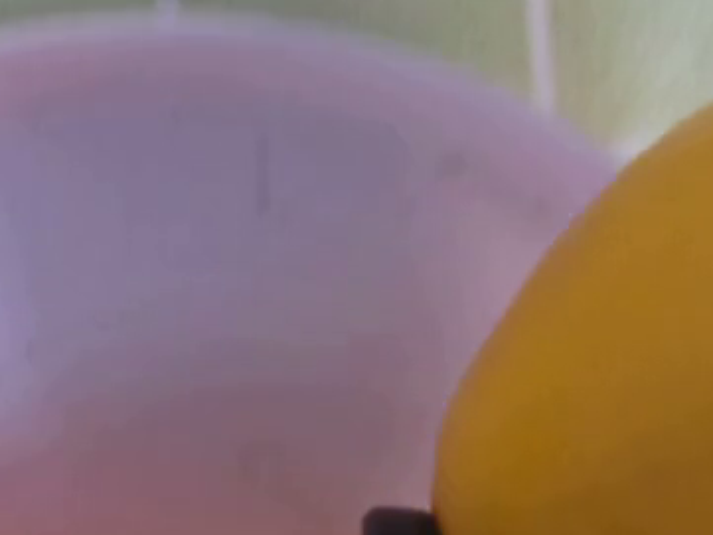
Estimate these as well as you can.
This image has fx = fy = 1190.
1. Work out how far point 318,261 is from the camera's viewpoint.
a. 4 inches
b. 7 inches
b.
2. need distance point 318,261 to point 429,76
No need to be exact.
1 inch
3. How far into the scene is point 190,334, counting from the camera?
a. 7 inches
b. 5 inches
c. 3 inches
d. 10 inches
a.
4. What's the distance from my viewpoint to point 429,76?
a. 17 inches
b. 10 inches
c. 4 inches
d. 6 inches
d.
